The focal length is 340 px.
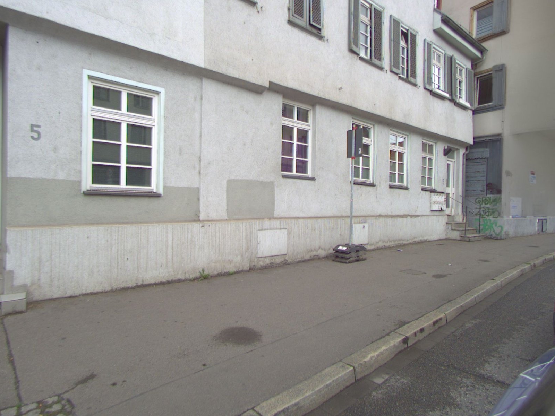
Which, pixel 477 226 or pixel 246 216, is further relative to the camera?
pixel 477 226

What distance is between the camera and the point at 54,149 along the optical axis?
4.44 metres

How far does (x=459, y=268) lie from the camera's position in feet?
24.5

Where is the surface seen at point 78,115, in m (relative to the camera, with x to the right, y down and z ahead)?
(-2.79, -1.24, 4.65)

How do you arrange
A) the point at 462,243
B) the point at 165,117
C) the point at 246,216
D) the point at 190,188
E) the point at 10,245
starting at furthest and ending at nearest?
the point at 462,243 > the point at 246,216 > the point at 190,188 > the point at 165,117 > the point at 10,245

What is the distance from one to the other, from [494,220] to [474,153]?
275 cm

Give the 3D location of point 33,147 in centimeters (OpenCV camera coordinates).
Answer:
(-318, -76, 428)

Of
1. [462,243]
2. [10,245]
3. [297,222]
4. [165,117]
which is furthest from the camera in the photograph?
[462,243]

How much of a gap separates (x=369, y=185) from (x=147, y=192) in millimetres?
6317

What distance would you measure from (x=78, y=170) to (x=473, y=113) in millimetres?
14402

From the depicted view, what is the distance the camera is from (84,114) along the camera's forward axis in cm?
468

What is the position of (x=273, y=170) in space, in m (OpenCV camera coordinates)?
(-0.08, -0.76, 7.16)

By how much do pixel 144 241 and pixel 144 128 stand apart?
1.73 metres

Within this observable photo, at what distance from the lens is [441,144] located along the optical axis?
12.7m

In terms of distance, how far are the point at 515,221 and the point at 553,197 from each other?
3.50 meters

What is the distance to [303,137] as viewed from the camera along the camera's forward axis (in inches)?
326

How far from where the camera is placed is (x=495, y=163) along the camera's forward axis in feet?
46.2

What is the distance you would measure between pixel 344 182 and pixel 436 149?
5.63 meters

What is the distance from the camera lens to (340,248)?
784cm

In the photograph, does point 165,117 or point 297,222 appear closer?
point 165,117

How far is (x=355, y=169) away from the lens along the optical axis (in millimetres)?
9462

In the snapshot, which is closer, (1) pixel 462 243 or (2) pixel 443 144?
(1) pixel 462 243

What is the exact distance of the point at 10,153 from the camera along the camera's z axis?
13.5 feet
